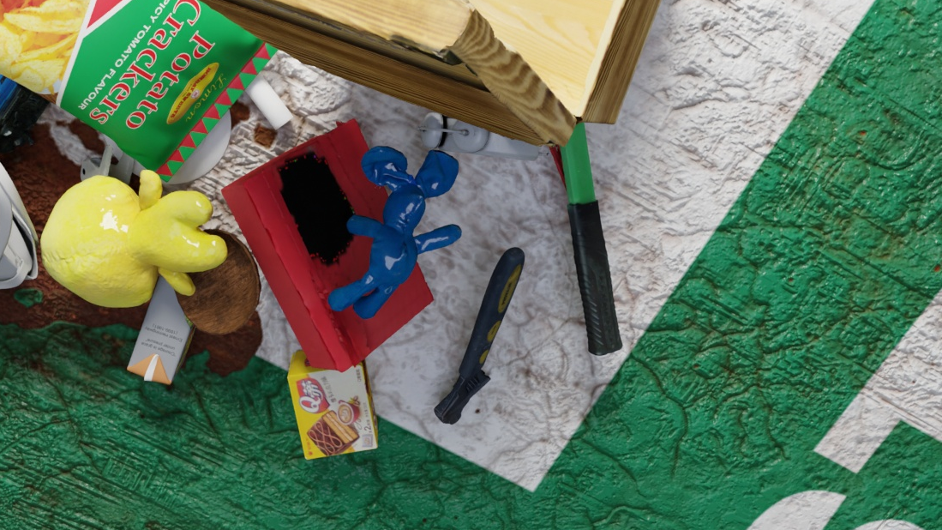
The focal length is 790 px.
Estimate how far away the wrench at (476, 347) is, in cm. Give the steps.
Edge pixels: (522, 251), (449, 424)
Real span across the view ≈ 19.6 cm
Apparent span = √((522 − 449)² + (424 − 251)²) = 188 px
Distance from the camera = focal length × real span / apparent span = 790 × 19.6 / 188 = 82.4 cm
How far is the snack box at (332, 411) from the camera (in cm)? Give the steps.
Edge pixels: (305, 355), (305, 458)
Real span across the view ≈ 11.4 cm
Apparent span = 458 − 355 = 103 px
Distance from the camera = focal length × real span / apparent span = 790 × 11.4 / 103 = 87.4 cm
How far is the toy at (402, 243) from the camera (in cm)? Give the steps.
Edge pixels: (400, 152), (360, 317)
Real span across the view ≈ 15.2 cm
Apparent span = √((400 − 360)² + (317 − 152)²) = 170 px
Distance from the camera = focal length × real span / apparent span = 790 × 15.2 / 170 = 70.6 cm
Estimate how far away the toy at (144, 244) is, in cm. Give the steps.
Edge pixels: (40, 246), (226, 246)
Real span across the view ≈ 17.9 cm
Apparent span = 226 − 40 = 186 px
Distance from the camera = focal length × real span / apparent span = 790 × 17.9 / 186 = 76.0 cm
